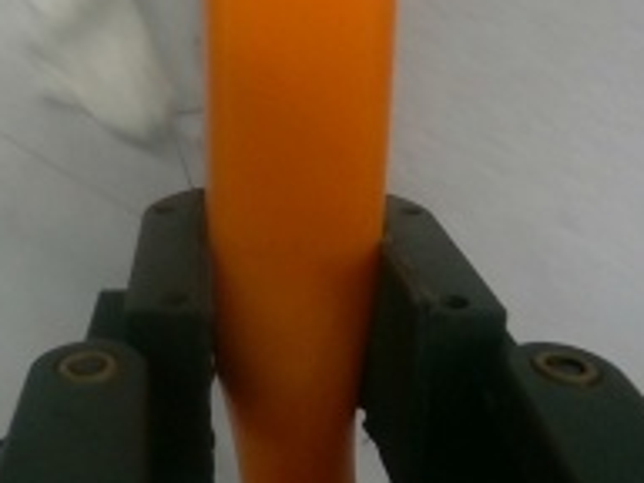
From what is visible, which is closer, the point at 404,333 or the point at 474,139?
the point at 404,333

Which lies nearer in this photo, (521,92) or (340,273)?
(340,273)

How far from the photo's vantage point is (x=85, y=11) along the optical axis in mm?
149

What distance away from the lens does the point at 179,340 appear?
75 mm

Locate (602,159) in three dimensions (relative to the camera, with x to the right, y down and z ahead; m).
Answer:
(0.056, -0.017, 0.156)

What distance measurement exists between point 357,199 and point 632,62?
9.3 centimetres

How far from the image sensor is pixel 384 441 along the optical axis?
8.9 cm

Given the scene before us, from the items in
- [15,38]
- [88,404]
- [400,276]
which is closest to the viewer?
[88,404]

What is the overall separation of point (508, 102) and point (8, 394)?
5.12 inches

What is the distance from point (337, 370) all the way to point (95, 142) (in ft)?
0.293

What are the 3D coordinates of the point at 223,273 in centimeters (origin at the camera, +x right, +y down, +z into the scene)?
(-1.2, 0.4, 8.9)

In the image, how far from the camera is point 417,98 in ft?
0.505

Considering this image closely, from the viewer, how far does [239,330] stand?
3.56 inches

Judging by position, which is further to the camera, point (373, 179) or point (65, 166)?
point (65, 166)

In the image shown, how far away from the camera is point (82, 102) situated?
0.153 m

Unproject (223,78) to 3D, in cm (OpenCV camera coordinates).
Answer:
(-1.1, -1.8, 8.2)

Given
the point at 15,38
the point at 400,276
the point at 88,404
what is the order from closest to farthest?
the point at 88,404, the point at 400,276, the point at 15,38

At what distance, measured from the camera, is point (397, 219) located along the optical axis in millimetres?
100

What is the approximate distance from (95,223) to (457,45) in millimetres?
86

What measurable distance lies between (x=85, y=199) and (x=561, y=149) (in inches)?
3.99

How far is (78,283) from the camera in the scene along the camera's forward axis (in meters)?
0.161

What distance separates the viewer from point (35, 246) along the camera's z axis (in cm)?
16.0
